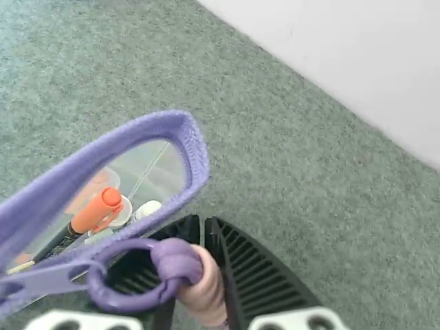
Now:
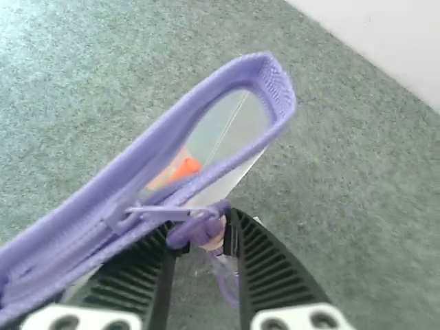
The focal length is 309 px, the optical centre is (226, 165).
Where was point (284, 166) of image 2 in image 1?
[218, 176]
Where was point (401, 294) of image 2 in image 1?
[336, 296]
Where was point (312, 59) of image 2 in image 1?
[243, 71]
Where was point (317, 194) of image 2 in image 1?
[252, 203]
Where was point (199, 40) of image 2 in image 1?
[127, 52]
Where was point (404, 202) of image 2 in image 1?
[335, 205]
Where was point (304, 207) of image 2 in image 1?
[239, 217]
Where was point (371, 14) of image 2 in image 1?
[295, 28]
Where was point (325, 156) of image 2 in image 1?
[258, 164]
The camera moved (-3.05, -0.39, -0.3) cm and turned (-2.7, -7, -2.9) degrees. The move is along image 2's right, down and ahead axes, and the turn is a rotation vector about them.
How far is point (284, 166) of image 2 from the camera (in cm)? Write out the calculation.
In image 1: (218, 176)
Lens distortion: small
Corrected for the turn = (218, 176) rotated by (2.7, 7, 2.9) degrees = (256, 162)
Disparity in x = 256 - 284 = -28 px
Pixels from centre = 256 - 226 = 30 px
Depth = (focal length · move right - pixels from centre · move ahead) / disparity = (309 · (-3.05) - 30 · (-0.3)) / (-28) = (-942.45 - (-9)) / (-28) = -933.45 / (-28) = 33.3 cm
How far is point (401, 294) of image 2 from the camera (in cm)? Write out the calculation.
In image 1: (336, 296)
Lens distortion: small
Corrected for the turn = (336, 296) rotated by (2.7, 7, 2.9) degrees = (371, 292)
Disparity in x = 371 - 401 = -30 px
Pixels from centre = 371 - 226 = 145 px
Depth = (focal length · move right - pixels from centre · move ahead) / disparity = (309 · (-3.05) - 145 · (-0.3)) / (-30) = (-942.45 - (-43.5)) / (-30) = -898.95 / (-30) = 30.0 cm
